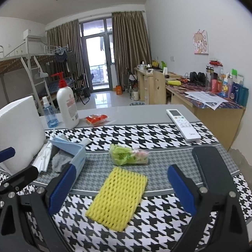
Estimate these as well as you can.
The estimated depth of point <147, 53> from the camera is 309 centimetres.
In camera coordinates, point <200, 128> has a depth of 33 centimetres.
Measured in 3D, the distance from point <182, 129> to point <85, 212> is 30 centimetres.
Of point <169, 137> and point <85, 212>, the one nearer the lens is point <85, 212>.
